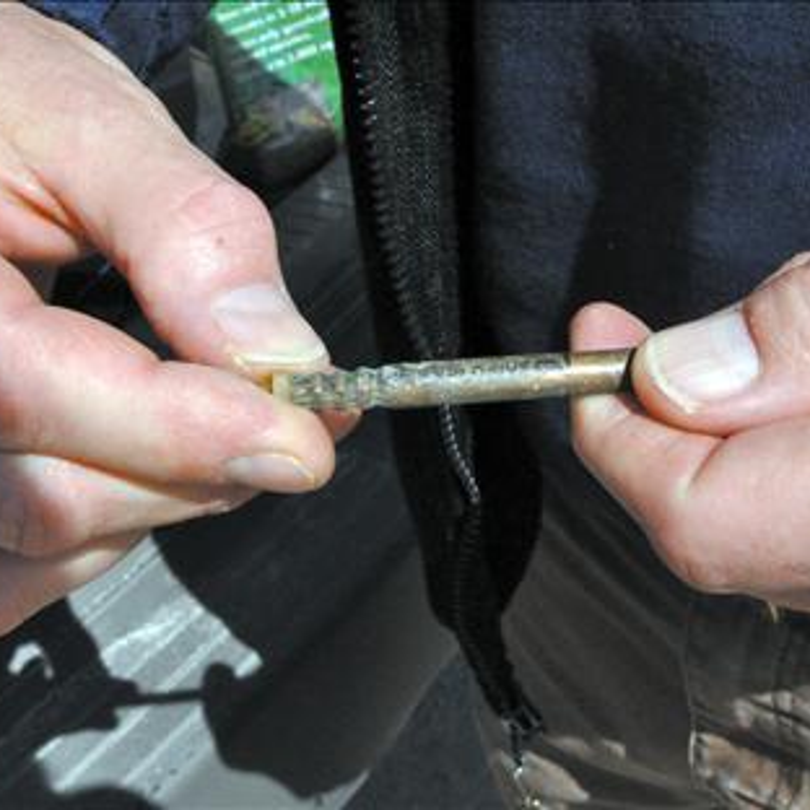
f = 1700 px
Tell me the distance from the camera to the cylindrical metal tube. Roughly 27.8cm.
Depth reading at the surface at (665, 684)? Roughly 38.1cm.
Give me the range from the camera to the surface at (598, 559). Roughly 38.3cm.
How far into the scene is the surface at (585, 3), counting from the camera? Roughly 30.9cm.
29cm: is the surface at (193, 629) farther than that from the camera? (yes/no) Yes.
